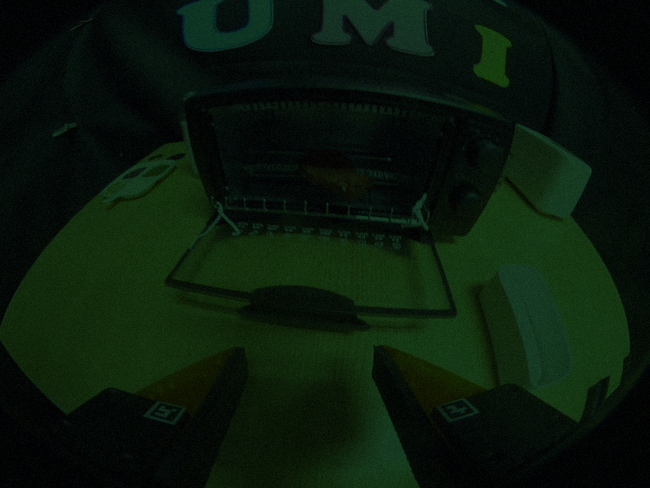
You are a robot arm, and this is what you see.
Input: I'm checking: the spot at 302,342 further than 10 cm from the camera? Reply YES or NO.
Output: YES
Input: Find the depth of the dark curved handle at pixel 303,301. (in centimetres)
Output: roughly 19.5 cm
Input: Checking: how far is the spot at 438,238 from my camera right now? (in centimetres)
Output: roughly 32.8 cm
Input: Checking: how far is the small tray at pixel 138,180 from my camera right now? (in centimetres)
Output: roughly 41.0 cm
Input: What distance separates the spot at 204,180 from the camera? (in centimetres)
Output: roughly 26.3 cm
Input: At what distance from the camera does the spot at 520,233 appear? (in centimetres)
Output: roughly 35.1 cm
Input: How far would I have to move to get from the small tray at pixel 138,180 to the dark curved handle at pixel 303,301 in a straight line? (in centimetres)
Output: roughly 47.5 cm
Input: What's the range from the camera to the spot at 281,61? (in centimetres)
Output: roughly 51.2 cm
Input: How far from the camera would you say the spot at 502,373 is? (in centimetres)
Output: roughly 16.1 cm
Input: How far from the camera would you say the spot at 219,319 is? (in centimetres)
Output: roughly 22.4 cm
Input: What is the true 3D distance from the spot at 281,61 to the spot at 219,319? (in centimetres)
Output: roughly 72.1 cm
